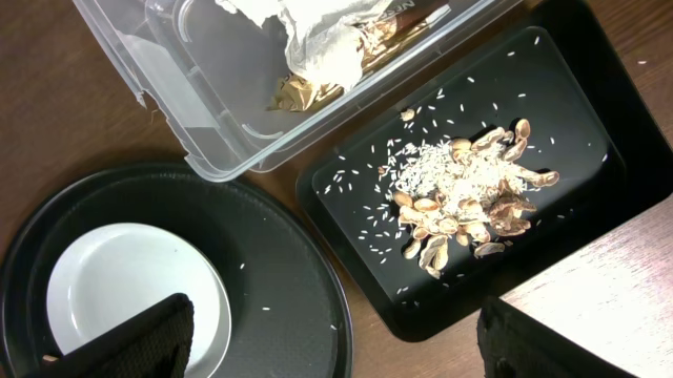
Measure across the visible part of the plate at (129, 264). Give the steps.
Actual size ≈ 18.6 cm
Edges: (49, 278), (229, 312)
Size in pixels = √((229 - 49)² + (312 - 278)²) = 183 px
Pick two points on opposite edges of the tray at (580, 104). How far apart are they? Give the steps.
Actual size ≈ 28.4 cm
Edges: (339, 257), (631, 84)
Size in pixels = √((631 - 339)² + (257 - 84)²) = 339 px
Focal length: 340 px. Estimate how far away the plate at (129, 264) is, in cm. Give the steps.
Distance from the camera = focal length × actual size / size in pixels = 340 × 18.6 / 183 = 34.6 cm
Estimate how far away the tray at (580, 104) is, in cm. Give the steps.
Distance from the camera = focal length × actual size / size in pixels = 340 × 28.4 / 339 = 28.5 cm
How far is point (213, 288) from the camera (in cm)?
33.9
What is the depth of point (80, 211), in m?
0.34
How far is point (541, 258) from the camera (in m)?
0.30
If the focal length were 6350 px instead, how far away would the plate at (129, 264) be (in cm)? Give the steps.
Distance from the camera = focal length × actual size / size in pixels = 6350 × 18.6 / 183 = 645.4 cm
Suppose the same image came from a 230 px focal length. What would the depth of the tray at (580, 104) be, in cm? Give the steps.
Distance from the camera = focal length × actual size / size in pixels = 230 × 28.4 / 339 = 19.3 cm
